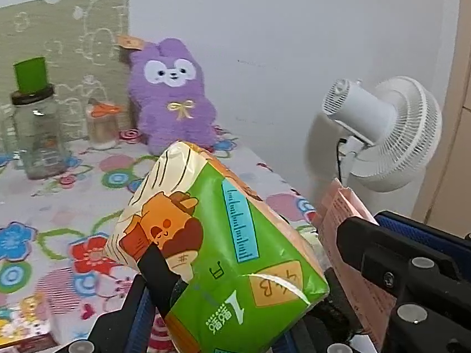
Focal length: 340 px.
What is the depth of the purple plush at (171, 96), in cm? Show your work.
Real size ~ 11.5 cm
Opposite edges: (138, 105), (203, 88)
Size in pixels = sqrt((203 - 138)**2 + (105 - 88)**2) = 67 px
Distance = focal length * real size / size in pixels = 340 * 11.5 / 67 = 58.4 cm
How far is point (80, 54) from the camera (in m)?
0.555
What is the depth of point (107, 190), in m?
0.471
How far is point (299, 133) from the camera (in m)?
0.841
